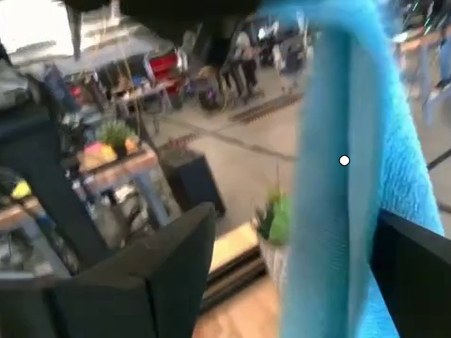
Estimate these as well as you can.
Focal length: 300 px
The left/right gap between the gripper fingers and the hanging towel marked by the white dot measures 15 millimetres right.
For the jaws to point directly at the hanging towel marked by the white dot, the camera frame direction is up.
